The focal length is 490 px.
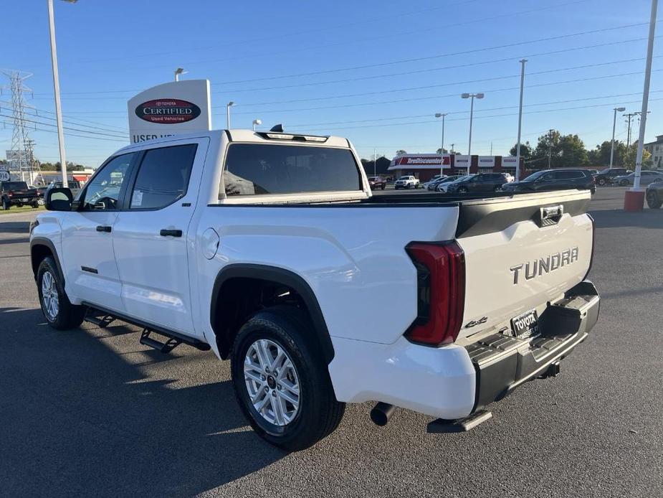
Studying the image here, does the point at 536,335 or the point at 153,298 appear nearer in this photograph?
the point at 536,335

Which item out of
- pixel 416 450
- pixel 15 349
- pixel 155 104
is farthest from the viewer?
pixel 155 104

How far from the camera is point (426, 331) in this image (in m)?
2.28

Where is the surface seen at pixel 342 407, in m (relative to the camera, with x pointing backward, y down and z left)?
(-2.84, 0.92, -0.06)

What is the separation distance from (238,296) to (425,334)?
158 cm

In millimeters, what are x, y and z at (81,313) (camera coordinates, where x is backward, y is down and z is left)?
(-5586, 729, 2844)

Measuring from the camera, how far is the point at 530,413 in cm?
348

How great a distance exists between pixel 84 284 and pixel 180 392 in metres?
1.71

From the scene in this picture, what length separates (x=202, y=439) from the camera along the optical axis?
324 cm

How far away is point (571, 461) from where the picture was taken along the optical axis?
2908 millimetres

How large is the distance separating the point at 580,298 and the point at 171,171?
3209 mm

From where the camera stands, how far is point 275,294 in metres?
3.43

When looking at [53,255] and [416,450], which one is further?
[53,255]

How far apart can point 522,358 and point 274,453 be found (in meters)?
1.61

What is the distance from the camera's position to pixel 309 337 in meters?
2.81

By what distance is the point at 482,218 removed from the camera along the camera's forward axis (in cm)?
235

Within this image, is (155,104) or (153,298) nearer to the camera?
(153,298)

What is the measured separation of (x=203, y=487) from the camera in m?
2.74

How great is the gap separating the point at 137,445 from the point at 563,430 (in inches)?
110

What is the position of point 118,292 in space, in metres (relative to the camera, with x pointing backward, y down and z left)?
(-4.34, 0.38, 1.88)

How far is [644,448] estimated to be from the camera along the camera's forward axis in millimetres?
3025

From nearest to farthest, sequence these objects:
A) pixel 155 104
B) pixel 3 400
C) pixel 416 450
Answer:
pixel 416 450 < pixel 3 400 < pixel 155 104

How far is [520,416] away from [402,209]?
204 cm
